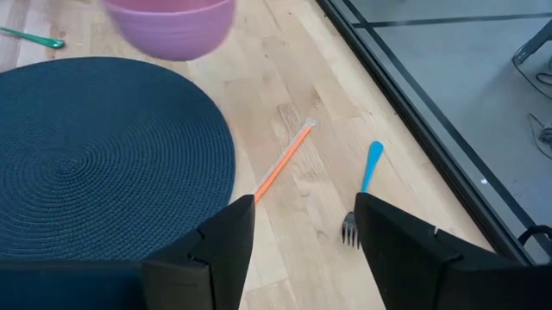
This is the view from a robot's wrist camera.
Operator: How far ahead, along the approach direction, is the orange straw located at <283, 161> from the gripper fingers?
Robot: 9.7 inches.
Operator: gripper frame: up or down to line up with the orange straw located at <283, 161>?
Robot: Down.
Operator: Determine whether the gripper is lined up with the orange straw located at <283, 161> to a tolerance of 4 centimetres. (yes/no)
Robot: No.
